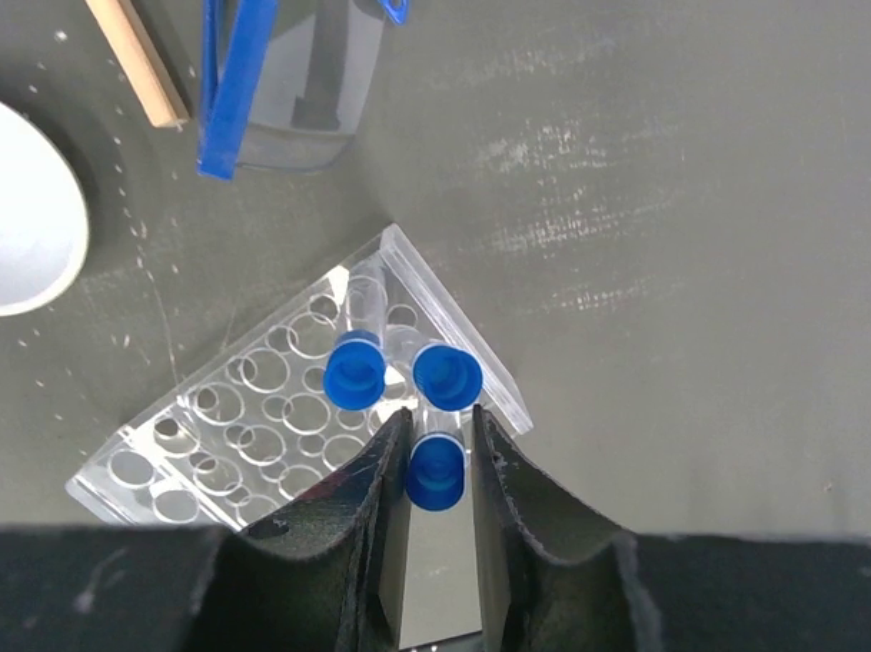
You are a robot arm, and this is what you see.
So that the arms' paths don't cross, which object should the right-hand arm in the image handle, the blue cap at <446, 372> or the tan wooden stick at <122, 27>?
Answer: the blue cap
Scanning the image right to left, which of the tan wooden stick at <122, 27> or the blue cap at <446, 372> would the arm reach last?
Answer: the tan wooden stick
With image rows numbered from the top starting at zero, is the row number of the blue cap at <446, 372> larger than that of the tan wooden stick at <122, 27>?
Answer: yes
